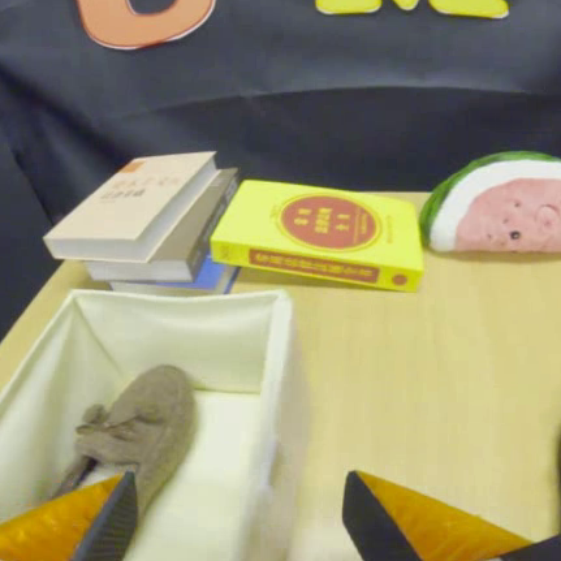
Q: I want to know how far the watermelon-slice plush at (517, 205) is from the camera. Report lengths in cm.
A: 46.2 centimetres
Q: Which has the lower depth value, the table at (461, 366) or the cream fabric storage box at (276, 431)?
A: the cream fabric storage box
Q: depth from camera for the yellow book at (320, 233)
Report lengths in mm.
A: 517 millimetres
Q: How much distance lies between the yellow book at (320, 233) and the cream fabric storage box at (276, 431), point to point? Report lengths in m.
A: 0.350 metres
